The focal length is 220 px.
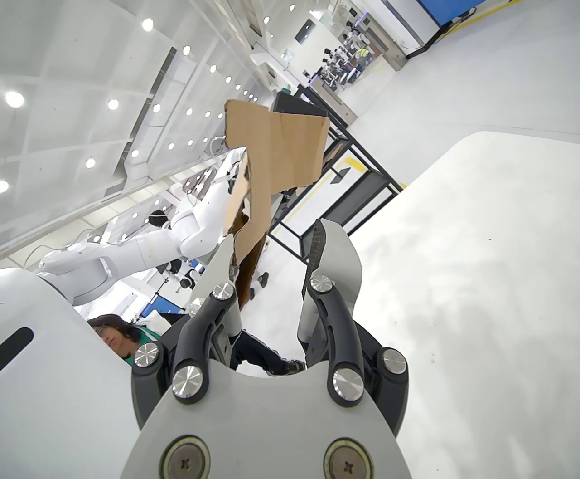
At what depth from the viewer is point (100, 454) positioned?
26.7cm

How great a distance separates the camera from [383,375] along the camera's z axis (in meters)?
0.066

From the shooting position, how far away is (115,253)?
1.694 ft

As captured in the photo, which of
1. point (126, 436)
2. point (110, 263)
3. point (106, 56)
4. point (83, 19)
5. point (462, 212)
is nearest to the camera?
point (126, 436)

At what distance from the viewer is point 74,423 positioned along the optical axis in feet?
0.873

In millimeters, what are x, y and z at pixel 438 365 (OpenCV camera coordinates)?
(213, 174, 277)

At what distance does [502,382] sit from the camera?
21.2cm

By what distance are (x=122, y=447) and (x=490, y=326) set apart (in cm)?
52.0

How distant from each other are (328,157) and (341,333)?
4.471 feet

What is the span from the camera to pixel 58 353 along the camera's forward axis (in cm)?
29.7

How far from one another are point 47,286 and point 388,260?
25.11 inches

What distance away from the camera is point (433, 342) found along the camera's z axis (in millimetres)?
300

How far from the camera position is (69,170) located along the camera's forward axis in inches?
147.66

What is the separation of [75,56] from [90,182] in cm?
233.6

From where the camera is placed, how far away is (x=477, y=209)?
359mm

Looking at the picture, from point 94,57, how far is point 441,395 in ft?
15.693

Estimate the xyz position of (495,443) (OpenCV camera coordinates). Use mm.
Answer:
(217, 206, 185)

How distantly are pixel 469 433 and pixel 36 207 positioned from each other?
565.6 cm

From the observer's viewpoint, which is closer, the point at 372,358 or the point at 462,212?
the point at 372,358

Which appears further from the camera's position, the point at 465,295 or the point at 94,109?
the point at 94,109

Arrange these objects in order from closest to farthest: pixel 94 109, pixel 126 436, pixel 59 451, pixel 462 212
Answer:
pixel 59 451, pixel 126 436, pixel 462 212, pixel 94 109

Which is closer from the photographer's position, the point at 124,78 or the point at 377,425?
the point at 377,425

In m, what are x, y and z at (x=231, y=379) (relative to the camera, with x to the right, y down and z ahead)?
(-0.014, 0.042, 0.063)
